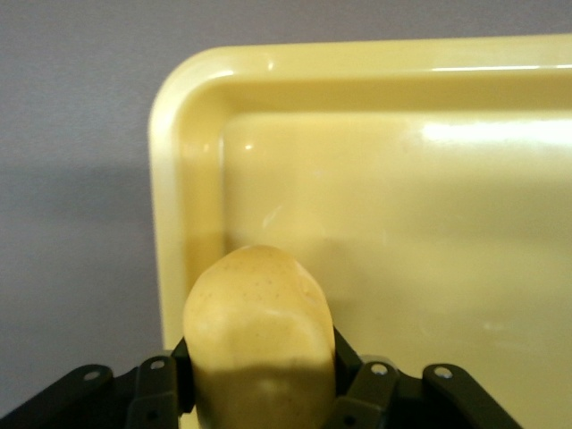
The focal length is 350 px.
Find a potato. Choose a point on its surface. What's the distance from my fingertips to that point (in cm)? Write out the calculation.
Where the fingertips would meet: pixel (267, 349), depth: about 16.4 cm
Potato: pixel (258, 344), depth: about 11.7 cm
Forward = object depth - fingertip depth = 11.7 - 16.4 = -4.7 cm
Right of the fingertips: about 0.0 cm
Down from the fingertips: about -2.0 cm
Distance = sqrt(forward^2 + right^2 + down^2) = sqrt((-4.7)^2 + 0.0^2 + (-2.0)^2) = 5.1 cm
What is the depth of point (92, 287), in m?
0.213
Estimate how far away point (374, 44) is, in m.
0.145
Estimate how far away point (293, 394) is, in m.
0.115
